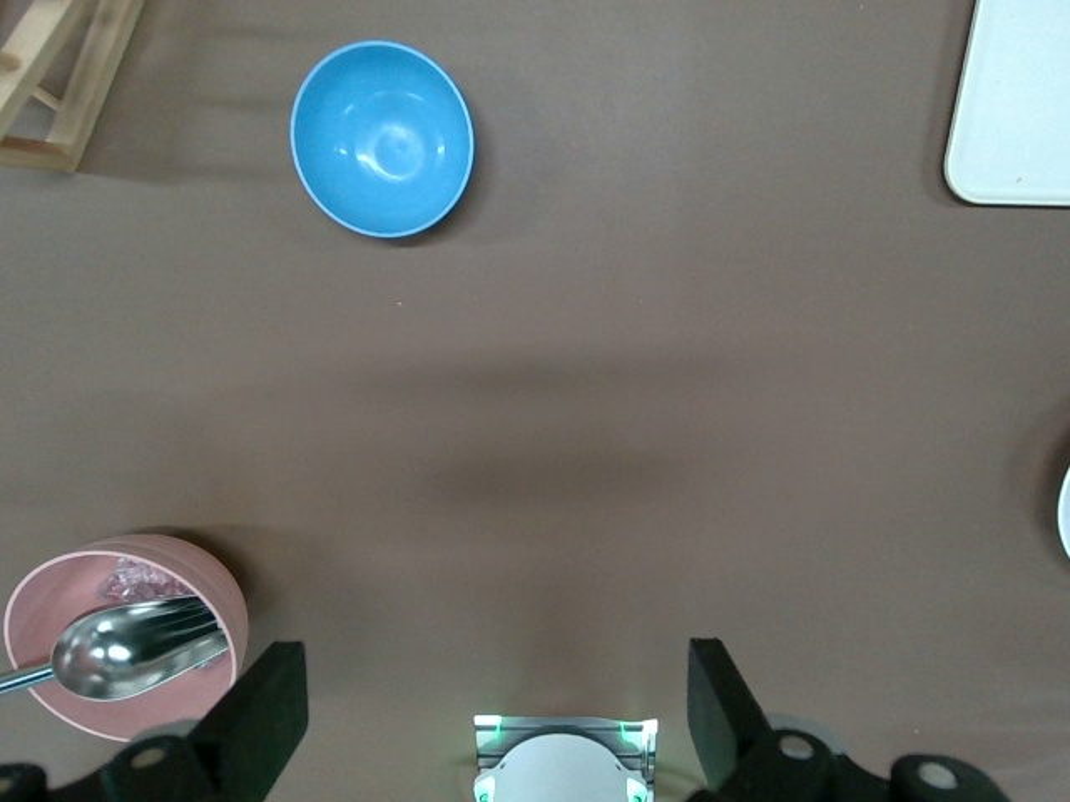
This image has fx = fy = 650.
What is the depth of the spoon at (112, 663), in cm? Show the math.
True size: about 8.6 cm
Edges: (99, 610), (121, 698)
Size in the image = sqrt((121 - 99)^2 + (698 - 610)^2) = 91 px
Depth = focal length * true size / size in the image = 650 * 8.6 / 91 = 61.4 cm
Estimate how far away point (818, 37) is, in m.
0.49
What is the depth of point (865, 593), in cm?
62.7
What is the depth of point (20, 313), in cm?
56.1
